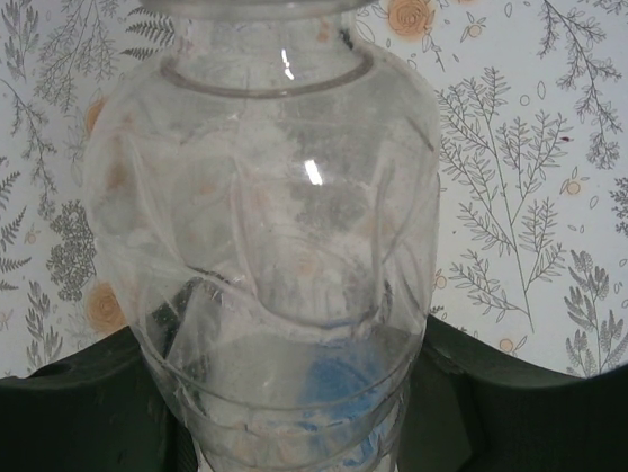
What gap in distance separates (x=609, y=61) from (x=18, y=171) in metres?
0.439

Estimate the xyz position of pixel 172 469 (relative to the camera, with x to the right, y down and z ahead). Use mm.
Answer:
(-31, 52, 96)

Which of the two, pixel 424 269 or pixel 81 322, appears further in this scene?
pixel 81 322

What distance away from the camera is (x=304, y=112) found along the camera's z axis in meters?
0.323

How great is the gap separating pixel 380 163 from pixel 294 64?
3.90 inches

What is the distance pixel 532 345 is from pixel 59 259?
356mm

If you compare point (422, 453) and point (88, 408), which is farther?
point (422, 453)

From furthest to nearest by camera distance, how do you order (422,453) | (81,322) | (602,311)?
(81,322), (602,311), (422,453)

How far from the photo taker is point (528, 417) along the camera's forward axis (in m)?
0.049

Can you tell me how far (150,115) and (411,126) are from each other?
20.1 centimetres

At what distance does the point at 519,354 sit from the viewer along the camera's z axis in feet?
0.940

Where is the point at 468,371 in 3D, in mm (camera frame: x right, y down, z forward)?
(26, 22, 75)

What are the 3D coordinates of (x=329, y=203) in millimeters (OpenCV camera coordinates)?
(11, -24, 322)

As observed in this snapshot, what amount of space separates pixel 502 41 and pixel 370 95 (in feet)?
0.291

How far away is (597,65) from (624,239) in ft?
0.353

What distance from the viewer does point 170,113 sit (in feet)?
1.121

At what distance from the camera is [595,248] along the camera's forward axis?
0.913 ft

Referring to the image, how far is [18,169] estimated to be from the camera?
35.4cm

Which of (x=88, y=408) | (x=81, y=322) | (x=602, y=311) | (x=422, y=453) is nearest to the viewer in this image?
(x=88, y=408)

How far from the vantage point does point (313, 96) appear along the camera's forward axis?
32.1cm

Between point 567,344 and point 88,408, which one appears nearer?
point 88,408

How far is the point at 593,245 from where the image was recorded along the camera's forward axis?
0.278 m

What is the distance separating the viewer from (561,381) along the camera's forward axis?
0.238 feet
